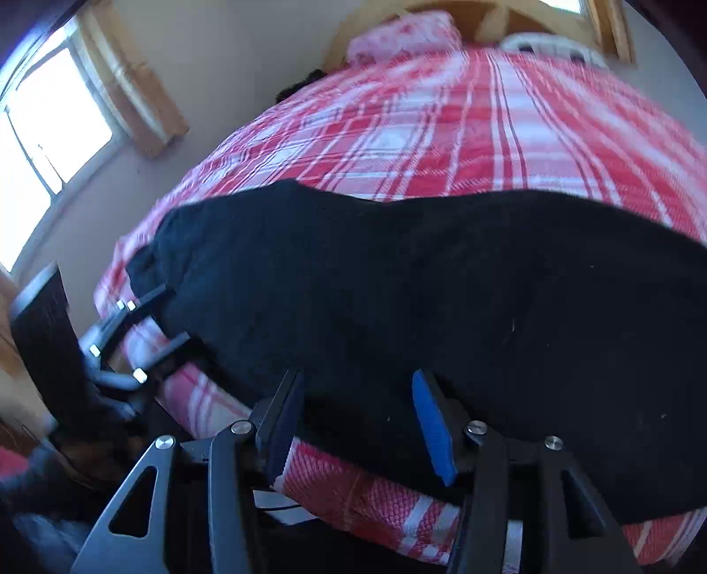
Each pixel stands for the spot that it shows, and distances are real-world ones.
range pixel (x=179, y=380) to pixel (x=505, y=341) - 212 mm
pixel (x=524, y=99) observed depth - 258 mm
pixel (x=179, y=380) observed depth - 169 mm
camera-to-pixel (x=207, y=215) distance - 253 mm
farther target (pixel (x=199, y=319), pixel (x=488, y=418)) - Pixel (x=199, y=319)
